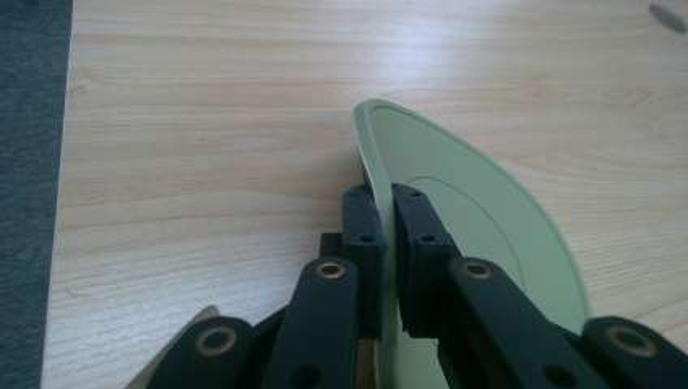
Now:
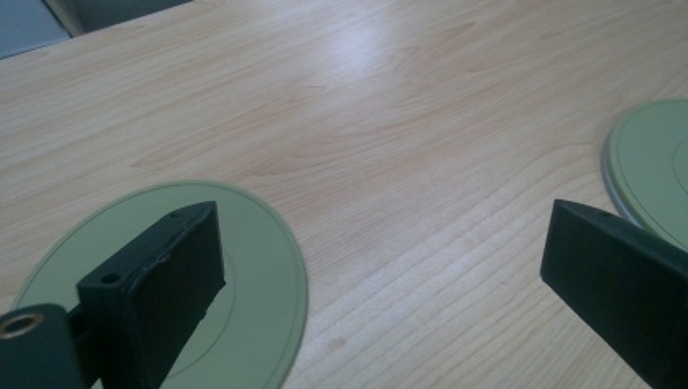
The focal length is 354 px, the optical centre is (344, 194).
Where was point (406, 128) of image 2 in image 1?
[650, 173]
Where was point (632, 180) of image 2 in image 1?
out of view
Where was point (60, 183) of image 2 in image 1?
[303, 83]
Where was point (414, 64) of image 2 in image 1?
[649, 108]
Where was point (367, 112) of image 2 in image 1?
[611, 140]
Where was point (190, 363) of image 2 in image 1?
hidden
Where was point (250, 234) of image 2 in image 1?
[522, 225]
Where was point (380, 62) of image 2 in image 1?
[616, 92]
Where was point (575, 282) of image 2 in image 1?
on the gripper
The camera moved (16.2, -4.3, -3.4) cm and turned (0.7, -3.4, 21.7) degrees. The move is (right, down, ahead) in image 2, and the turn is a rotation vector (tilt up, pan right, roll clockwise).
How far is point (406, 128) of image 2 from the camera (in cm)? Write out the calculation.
Same point in image 1: (650, 173)
Lens distortion: small
With the camera's turn undone = (650, 173) rotated by (-0.7, 3.4, -21.7) degrees = (657, 55)
Parallax in x = 657 - 406 = 251 px
Pixels from centre = 657 - 344 = 313 px
Depth = (focal length × move right - pixels from centre × move ahead) / parallax = (354 × 16.2 - 313 × (-3.4)) / 251 = (5734.8 - (-1064.2)) / 251 = 6799 / 251 = 27.1 cm
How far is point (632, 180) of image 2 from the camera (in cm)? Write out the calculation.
Same point in image 1: out of view, so can't triangulate
Estimated depth ≈ 23.1 cm
